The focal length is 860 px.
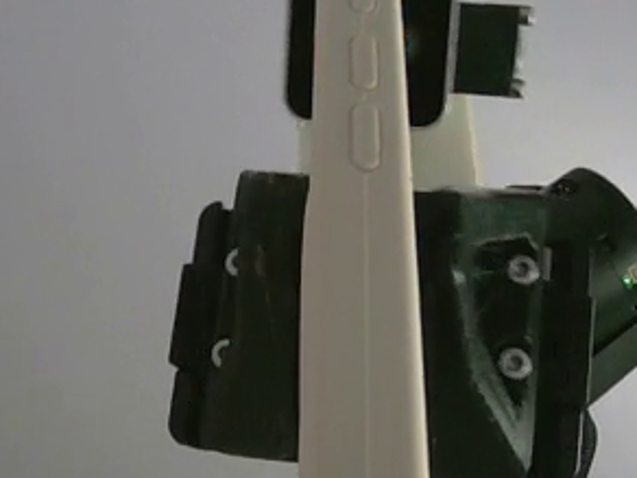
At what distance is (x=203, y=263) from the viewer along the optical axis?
0.714ft

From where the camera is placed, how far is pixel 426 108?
0.223m

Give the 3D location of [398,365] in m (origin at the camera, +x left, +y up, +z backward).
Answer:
(-0.008, -0.012, -0.080)

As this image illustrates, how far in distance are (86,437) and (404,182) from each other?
70.1cm

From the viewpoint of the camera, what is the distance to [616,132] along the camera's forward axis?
765mm

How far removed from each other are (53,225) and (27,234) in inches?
0.94

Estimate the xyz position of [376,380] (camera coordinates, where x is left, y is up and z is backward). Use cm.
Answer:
(-0.5, -1.3, -7.8)

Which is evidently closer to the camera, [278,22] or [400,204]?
[400,204]

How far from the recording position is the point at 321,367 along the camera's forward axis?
0.080m

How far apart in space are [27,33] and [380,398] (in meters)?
0.754

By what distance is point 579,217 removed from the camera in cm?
28.0

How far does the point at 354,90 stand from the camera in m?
0.107

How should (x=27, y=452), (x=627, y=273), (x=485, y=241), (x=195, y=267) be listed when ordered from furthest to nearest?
(x=27, y=452) → (x=627, y=273) → (x=195, y=267) → (x=485, y=241)

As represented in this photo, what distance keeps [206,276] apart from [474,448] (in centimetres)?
8.6

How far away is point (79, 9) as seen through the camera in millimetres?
764

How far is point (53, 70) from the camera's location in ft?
2.494

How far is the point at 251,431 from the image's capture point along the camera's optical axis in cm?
16.9

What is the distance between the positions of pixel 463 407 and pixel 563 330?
2.51 inches

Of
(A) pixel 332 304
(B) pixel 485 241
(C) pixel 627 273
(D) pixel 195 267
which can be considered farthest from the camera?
(C) pixel 627 273

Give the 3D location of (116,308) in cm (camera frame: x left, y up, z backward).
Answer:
(17.6, -6.2, -74.8)

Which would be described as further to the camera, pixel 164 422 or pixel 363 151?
pixel 164 422

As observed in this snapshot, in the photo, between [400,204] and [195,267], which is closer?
[400,204]

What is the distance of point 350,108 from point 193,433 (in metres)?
0.129
